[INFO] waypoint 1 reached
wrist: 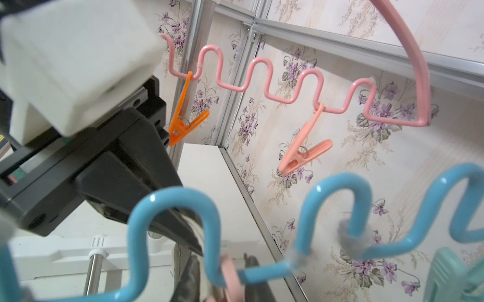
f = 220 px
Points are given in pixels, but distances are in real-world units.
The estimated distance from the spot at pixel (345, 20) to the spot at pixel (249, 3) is 12.3 inches.
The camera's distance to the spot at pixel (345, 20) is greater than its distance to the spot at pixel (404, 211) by 3.7 inches.
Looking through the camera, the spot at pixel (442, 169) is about 12.0 inches away.
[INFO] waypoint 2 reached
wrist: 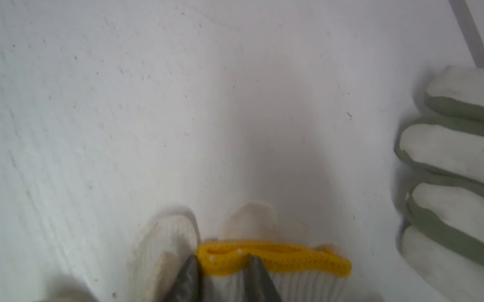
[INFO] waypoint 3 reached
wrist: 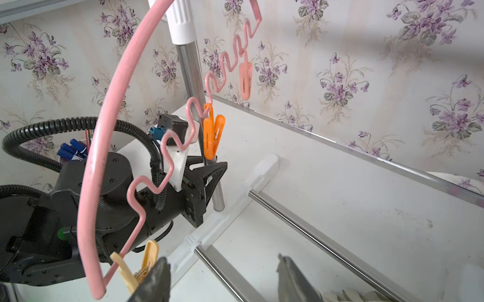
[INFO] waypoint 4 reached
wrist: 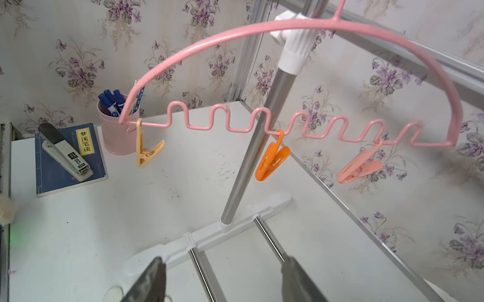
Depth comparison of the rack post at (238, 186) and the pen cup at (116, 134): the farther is the pen cup.
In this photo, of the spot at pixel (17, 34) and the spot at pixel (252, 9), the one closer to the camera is the spot at pixel (17, 34).
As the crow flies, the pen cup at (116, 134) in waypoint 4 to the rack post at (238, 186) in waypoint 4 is 13.3 inches.
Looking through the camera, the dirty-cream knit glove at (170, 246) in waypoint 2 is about 3.5 inches away.
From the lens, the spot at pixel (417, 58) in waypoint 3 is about 19.5 inches away.
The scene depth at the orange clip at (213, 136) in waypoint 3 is 11.9 inches.
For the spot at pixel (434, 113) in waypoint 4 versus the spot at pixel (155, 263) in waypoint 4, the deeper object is the spot at pixel (434, 113) in waypoint 4.
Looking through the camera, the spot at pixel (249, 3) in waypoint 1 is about 24.5 inches away.
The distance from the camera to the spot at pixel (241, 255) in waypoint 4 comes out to 18.4 inches.
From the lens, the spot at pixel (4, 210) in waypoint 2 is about 2.9 inches away.
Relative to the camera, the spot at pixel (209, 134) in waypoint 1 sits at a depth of 31.3 inches.
